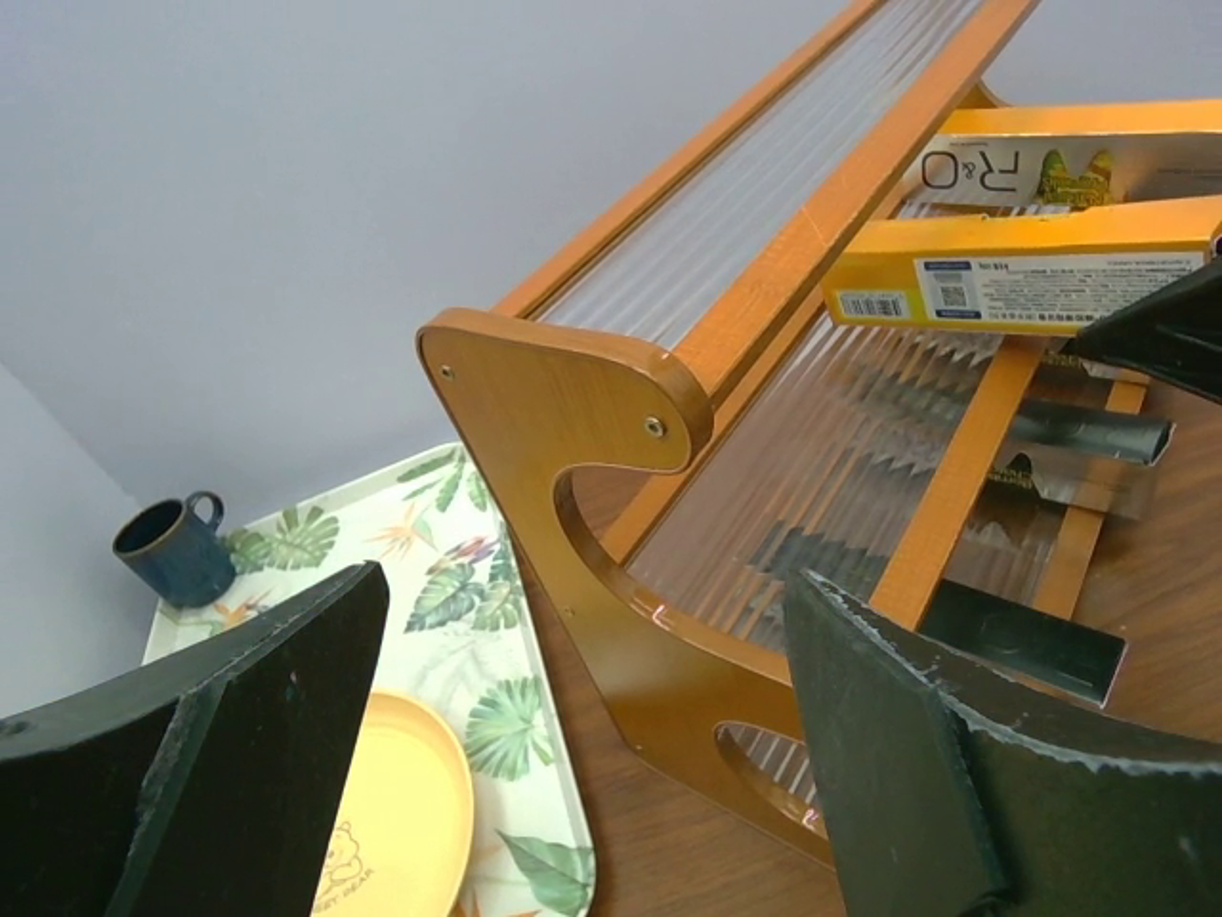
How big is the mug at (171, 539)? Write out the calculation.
Real size ≈ 9.0 cm
Edge pixels: (161, 503), (190, 607)
Size in pixels = √((190 − 161)² + (607 − 503)²) = 108 px
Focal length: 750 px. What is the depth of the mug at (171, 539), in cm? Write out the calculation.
Distance from the camera = focal length × real size / size in pixels = 750 × 9.0 / 108 = 62.5 cm
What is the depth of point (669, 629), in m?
0.285
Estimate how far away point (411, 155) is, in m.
0.561
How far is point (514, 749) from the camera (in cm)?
45.8
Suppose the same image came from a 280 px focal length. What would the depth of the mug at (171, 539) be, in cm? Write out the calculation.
Distance from the camera = focal length × real size / size in pixels = 280 × 9.0 / 108 = 23.3 cm
